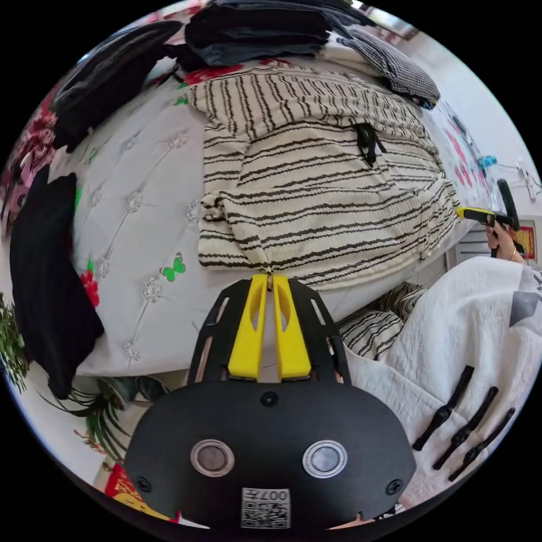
Input: Which is farther from the spot the photo was taken from, pixel (x=146, y=233) or pixel (x=389, y=196)?
[A] pixel (x=389, y=196)
[B] pixel (x=146, y=233)
Output: [A] pixel (x=389, y=196)
Input: Kindly provide the distance between pixel (x=389, y=196) and pixel (x=146, y=233).
[A] 195 millimetres
[B] 700 millimetres
[C] 369 millimetres
Output: [C] 369 millimetres
Input: Pixel (x=143, y=232) or pixel (x=235, y=362): which one is nearer the camera?
[A] pixel (x=143, y=232)
[B] pixel (x=235, y=362)
Output: [B] pixel (x=235, y=362)
Input: Looking at this photo, what's the depth of pixel (x=216, y=239)?
[A] 19 millimetres
[B] 170 millimetres
[C] 39 millimetres
[D] 82 millimetres
Output: [B] 170 millimetres
Input: Give an estimate of the distance between pixel (x=143, y=232) and pixel (x=346, y=239).
[A] 598 millimetres
[B] 276 millimetres
[C] 2806 millimetres
[D] 1296 millimetres
Output: [B] 276 millimetres
Input: Could you estimate how far pixel (x=346, y=239) is from the camera?
[A] 70 millimetres
[B] 191 millimetres
[C] 116 millimetres
Output: [B] 191 millimetres
Input: Not the pixel distance, the real one: how far is pixel (x=235, y=362) from pixel (x=357, y=297)?
[A] 91 millimetres
[B] 190 millimetres
Output: [B] 190 millimetres
